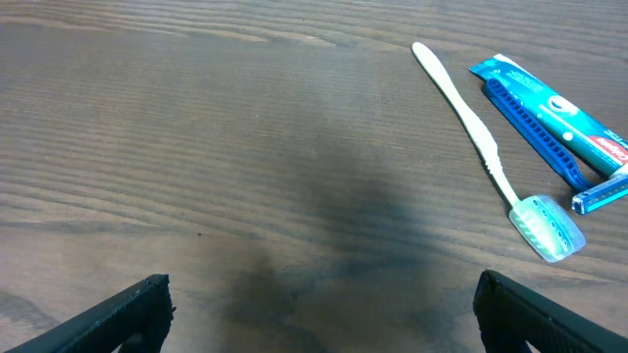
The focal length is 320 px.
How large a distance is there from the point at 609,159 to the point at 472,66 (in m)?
0.12

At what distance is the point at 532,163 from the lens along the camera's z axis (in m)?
0.21

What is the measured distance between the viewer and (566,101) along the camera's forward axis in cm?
21.8

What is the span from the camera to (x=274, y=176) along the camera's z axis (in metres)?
0.21

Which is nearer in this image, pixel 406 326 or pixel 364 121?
pixel 406 326

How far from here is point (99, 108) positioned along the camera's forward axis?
247 mm

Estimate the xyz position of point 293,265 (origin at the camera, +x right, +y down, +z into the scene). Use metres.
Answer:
(-0.013, 0.051, 0.184)

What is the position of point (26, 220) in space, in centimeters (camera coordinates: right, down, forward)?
(-18.6, 2.7, 20.1)

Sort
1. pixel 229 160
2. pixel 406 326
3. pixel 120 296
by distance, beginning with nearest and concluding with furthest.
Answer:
pixel 120 296
pixel 406 326
pixel 229 160

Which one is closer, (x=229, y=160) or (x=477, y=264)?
(x=477, y=264)

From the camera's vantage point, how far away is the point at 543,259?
0.18m

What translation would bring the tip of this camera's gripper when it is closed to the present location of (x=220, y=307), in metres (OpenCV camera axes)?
(-0.052, 0.037, 0.078)

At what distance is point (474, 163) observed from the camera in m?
0.21

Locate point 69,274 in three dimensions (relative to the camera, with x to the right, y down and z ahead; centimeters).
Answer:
(-14.4, 5.6, 18.4)

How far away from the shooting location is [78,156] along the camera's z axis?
0.23m

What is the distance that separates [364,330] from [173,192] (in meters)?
0.14

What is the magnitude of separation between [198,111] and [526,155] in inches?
9.39

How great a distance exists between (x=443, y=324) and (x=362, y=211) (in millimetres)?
75

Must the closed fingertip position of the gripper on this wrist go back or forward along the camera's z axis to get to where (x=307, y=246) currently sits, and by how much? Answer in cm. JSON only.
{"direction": "forward", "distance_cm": 9.4}

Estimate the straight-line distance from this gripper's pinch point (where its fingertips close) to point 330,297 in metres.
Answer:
0.09

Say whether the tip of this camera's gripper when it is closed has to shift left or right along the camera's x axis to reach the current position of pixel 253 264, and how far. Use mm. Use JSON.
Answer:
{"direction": "left", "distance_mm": 36}

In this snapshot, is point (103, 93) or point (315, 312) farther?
point (103, 93)

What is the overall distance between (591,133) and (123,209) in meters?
0.31

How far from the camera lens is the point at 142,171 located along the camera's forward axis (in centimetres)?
21.8

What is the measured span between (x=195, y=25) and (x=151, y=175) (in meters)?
0.16

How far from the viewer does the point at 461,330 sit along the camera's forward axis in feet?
0.54

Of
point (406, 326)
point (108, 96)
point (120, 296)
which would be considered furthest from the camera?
point (108, 96)
